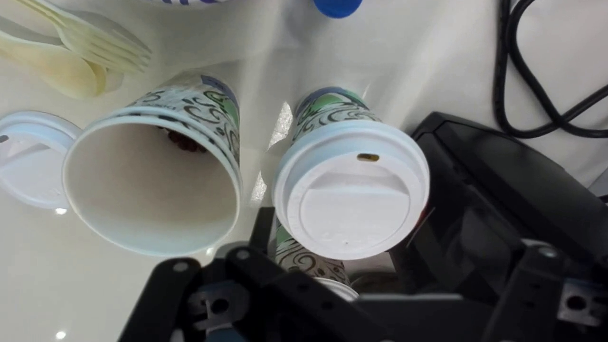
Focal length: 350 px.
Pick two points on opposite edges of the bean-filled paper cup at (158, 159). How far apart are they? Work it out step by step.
Real size ≈ 8.7 cm
Edge pixels: (128, 106), (207, 247)
Apparent size = √((207 − 128)² + (247 − 106)²) = 162 px
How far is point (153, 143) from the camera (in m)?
0.26
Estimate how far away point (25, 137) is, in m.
0.27
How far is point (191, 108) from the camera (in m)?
0.19
